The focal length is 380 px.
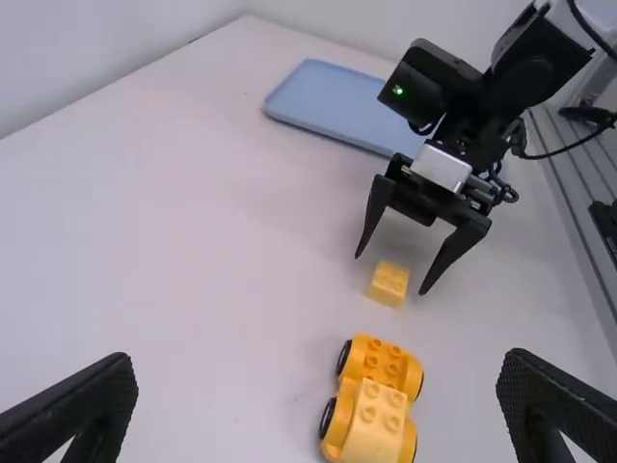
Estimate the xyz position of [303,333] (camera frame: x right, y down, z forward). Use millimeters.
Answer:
(-11, 81, 311)

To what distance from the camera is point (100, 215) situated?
1.155 ft

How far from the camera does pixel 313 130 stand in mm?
545

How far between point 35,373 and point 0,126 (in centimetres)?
31.9

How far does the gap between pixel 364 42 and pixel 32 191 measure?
2.425ft

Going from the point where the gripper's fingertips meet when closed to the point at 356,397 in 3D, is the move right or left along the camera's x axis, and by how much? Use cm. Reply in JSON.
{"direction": "right", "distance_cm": 2.5}

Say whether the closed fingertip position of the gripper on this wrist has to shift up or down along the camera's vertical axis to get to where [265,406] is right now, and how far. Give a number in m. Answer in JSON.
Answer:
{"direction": "down", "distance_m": 0.086}

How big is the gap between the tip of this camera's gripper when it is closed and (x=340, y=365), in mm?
199

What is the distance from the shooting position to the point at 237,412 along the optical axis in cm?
25.5

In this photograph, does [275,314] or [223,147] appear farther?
[223,147]

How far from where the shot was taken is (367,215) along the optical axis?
0.343 metres

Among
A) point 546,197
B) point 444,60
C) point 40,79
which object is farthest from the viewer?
point 546,197

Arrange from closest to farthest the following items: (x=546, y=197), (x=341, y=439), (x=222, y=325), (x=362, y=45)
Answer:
(x=341, y=439) → (x=222, y=325) → (x=546, y=197) → (x=362, y=45)

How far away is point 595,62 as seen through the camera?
2.494ft

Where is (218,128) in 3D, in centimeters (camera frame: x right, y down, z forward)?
(-13.2, -14.2, 50.3)

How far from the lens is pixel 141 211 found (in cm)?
36.6

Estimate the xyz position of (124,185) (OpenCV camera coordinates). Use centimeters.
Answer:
(-19.9, -5.1, 38.7)

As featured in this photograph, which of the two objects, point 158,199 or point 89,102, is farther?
point 89,102

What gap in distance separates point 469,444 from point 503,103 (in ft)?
0.902

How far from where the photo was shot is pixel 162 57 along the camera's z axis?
2.148 ft

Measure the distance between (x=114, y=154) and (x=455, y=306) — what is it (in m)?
0.400

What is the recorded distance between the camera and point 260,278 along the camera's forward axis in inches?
13.44

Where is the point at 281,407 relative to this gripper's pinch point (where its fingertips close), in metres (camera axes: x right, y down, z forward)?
(-0.026, 0.087, 0.170)

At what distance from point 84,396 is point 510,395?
0.310ft

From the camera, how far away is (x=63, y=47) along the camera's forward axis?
0.458 m

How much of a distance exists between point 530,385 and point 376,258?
0.314 meters

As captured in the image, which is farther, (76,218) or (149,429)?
(76,218)
